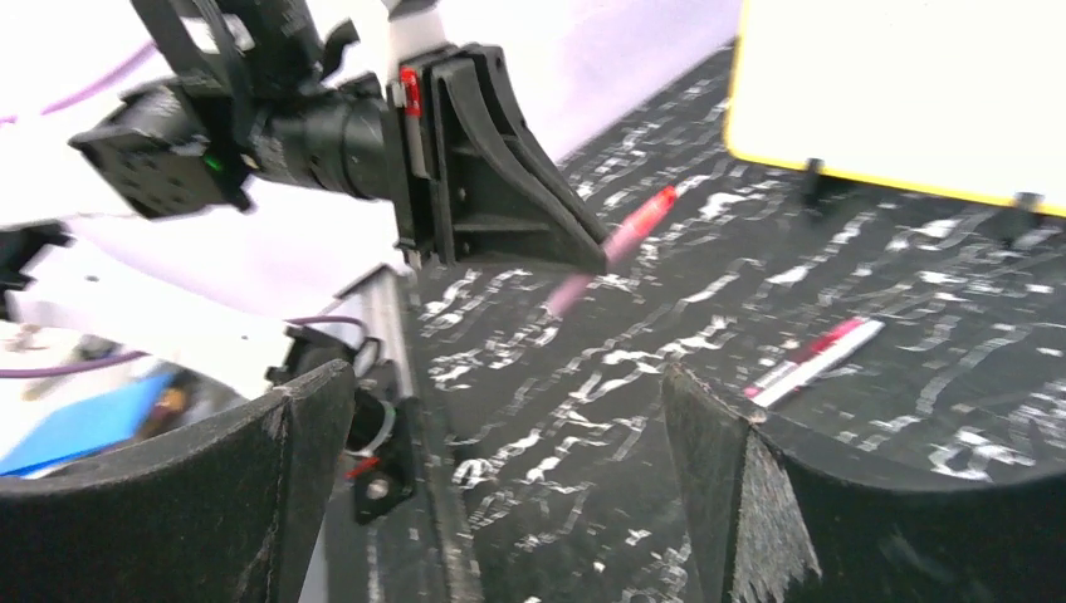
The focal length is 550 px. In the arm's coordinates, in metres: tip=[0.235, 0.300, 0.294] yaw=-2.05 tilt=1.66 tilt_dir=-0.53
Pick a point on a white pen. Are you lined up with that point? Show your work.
White pen: pixel (805, 373)
Spot straight below the gripper: below the image
Gap right in the image ≈ 0.087 m
Gap up in the image ≈ 0.149 m
Image right, in the arm's axes = (cos(yaw), sin(yaw)) = (cos(-2.05), sin(-2.05)) = (-0.461, -0.887)
Image up, in the arm's axes = (-sin(yaw), cos(yaw)) = (0.887, -0.461)
Move = gap right · image right + gap up · image up = 0.087 · (-0.461, -0.887) + 0.149 · (0.887, -0.461) = (0.092, -0.146) m
Goal = tip + move = (0.235, 0.300) + (0.092, -0.146) = (0.327, 0.154) m
Distance to move = √(0.092² + (-0.146)²) = 0.173 m
Lined up (within 0.02 m)? 0.173 ≥ 0.02, so no
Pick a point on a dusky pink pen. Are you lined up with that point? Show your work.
Dusky pink pen: pixel (641, 220)
Spot straight below the gripper: below the image
Gap right in the image ≈ 0.038 m
Gap up in the image ≈ 0.116 m
Image right, in the arm's axes = (cos(yaw), sin(yaw)) = (cos(-2.05), sin(-2.05)) = (-0.461, -0.887)
Image up, in the arm's axes = (-sin(yaw), cos(yaw)) = (0.887, -0.461)
Move = gap right · image right + gap up · image up = 0.038 · (-0.461, -0.887) + 0.116 · (0.887, -0.461) = (0.085, -0.087) m
Goal = tip + move = (0.235, 0.300) + (0.085, -0.087) = (0.320, 0.213) m
Distance to move = √(0.085² + (-0.087)²) = 0.122 m
Lined up (within 0.02 m)? 0.122 ≥ 0.02, so no
